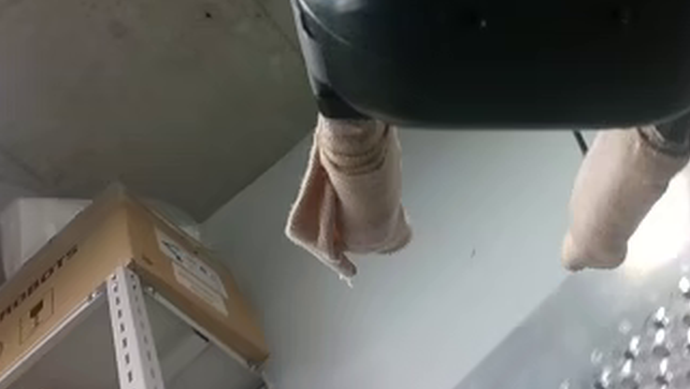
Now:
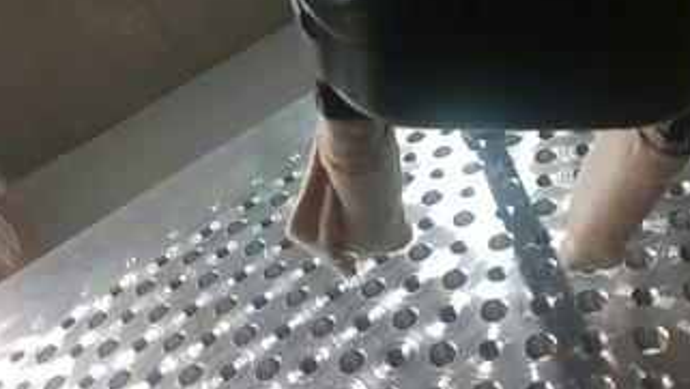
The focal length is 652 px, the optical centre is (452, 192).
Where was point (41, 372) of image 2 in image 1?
out of view
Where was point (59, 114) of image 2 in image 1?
[229, 157]
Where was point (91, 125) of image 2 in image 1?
[256, 163]
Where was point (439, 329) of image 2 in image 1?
out of view
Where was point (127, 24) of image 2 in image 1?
[275, 65]
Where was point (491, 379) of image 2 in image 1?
out of view
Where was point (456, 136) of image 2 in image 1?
out of view
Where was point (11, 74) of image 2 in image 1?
[185, 127]
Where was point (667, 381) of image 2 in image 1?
out of view
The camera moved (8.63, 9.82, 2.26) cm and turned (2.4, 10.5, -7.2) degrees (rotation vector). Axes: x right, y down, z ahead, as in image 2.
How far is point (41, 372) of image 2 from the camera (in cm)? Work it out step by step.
Match in image 1: out of view, so can't triangulate
Depth by eye ≈ 23.1 cm
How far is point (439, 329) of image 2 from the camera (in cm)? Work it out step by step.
Match in image 1: out of view, so can't triangulate
Depth by eye ≈ 19.1 cm
